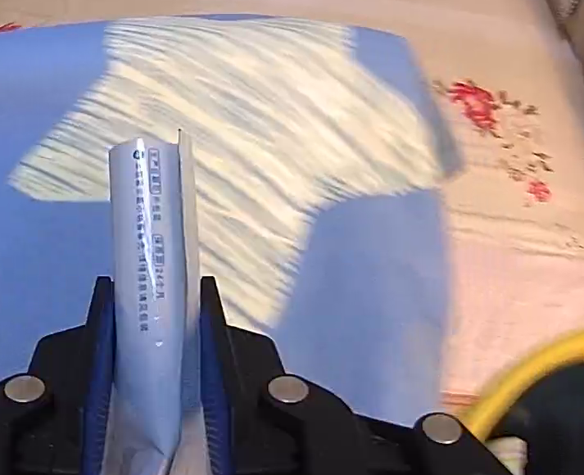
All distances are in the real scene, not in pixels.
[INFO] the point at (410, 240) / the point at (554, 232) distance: 813 mm.
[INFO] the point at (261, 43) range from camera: 251 mm.
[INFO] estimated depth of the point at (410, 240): 222 mm.
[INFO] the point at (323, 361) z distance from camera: 193 mm.
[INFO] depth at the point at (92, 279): 201 mm.
